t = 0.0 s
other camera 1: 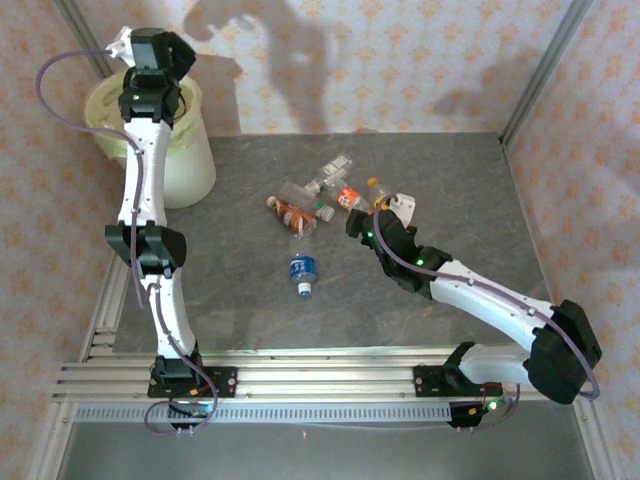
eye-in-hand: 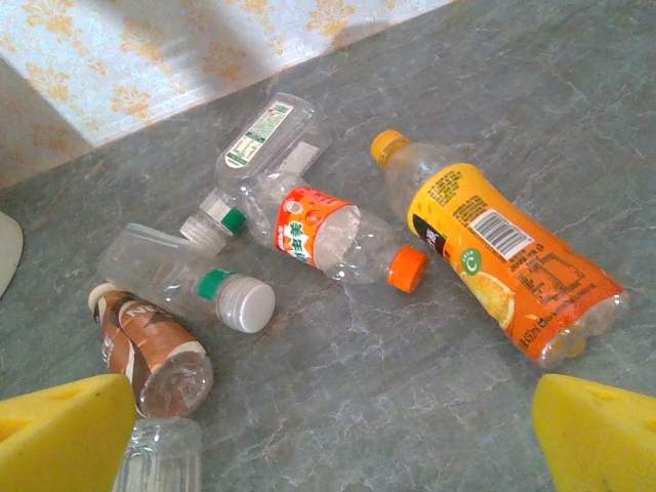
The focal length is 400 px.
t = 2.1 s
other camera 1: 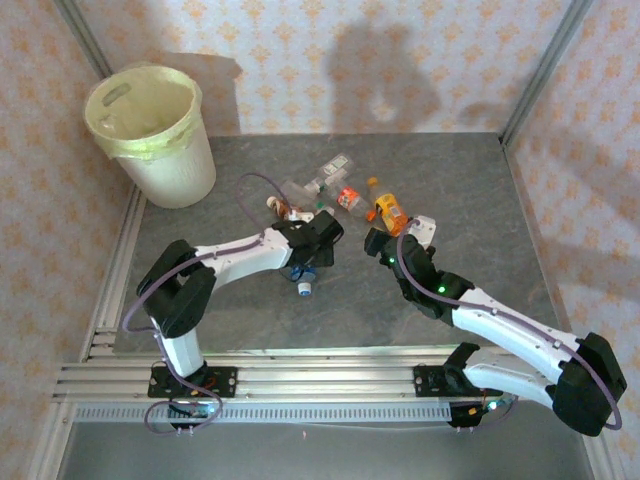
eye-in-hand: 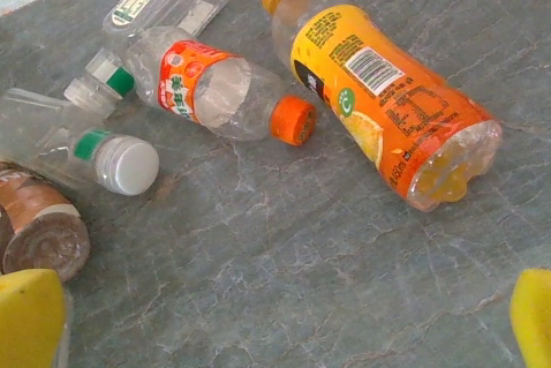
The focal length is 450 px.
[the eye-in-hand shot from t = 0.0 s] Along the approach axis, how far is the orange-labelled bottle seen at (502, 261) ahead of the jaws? About 0.13 m along the axis.
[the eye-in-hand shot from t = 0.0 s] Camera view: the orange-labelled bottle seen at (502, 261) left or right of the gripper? Easy: right.
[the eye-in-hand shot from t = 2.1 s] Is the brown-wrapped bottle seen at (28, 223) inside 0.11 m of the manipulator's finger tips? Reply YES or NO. NO
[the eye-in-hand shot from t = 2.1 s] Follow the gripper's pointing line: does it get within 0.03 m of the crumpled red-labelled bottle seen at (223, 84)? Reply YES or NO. NO
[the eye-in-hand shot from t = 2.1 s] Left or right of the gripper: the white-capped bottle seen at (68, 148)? It's left for the white-capped bottle seen at (68, 148).
